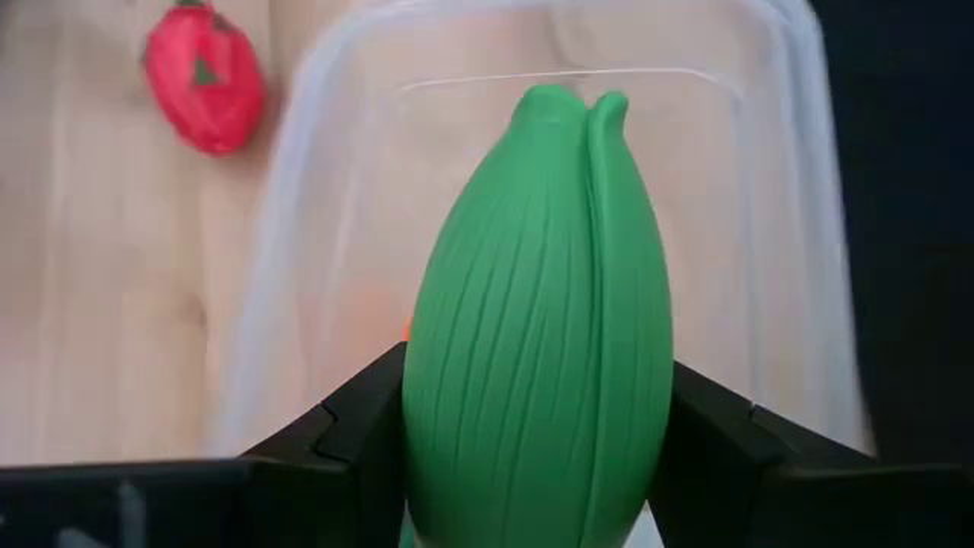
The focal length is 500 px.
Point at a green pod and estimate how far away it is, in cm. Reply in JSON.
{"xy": [539, 379], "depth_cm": 6.9}
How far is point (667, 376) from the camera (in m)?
0.076
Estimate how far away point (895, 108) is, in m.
0.168
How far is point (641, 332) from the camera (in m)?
0.073
